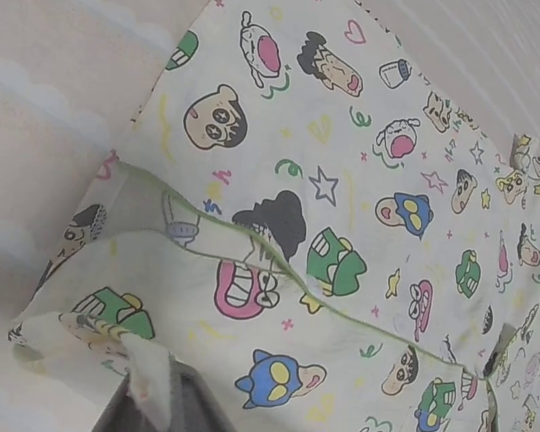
> Now find how far the surface at (284,170) is from the surface at (3,178). (Unit: inches) Leave out the unit.
6.6
> Find the real distance, not the image one, between the surface at (171,234) and the surface at (69,103). (Unit: inches) Leave out the unit.
3.8
> hey which is further back, the surface at (3,178) or the surface at (284,170)
surface at (284,170)
